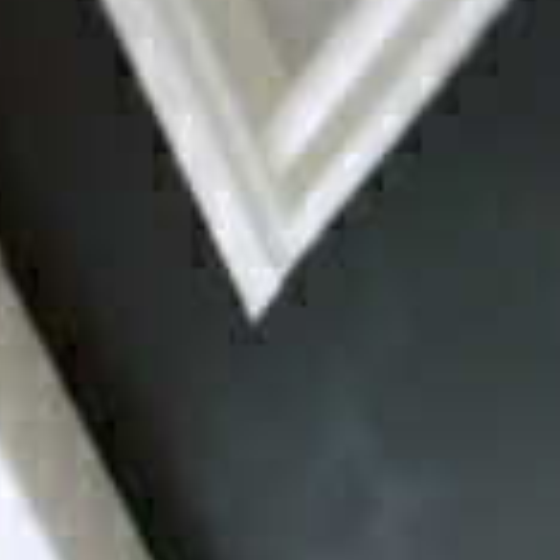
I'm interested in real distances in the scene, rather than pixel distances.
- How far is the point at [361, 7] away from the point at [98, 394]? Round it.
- Approx. 10 centimeters.
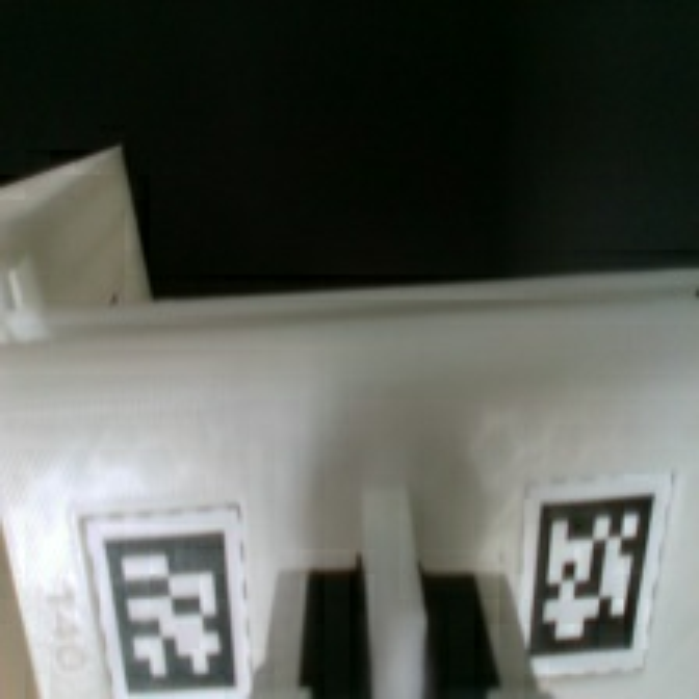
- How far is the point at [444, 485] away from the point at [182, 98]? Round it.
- Approx. 9 centimeters.
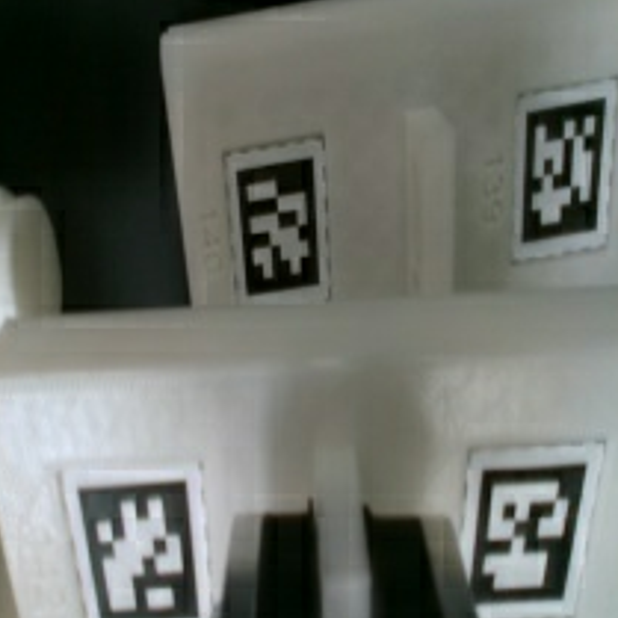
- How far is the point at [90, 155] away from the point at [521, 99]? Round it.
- Approx. 11 centimeters.
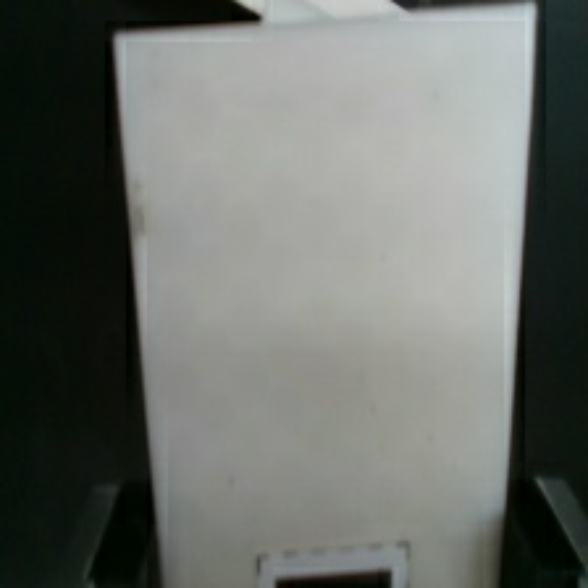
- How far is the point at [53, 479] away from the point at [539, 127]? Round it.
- Approx. 31 centimeters.
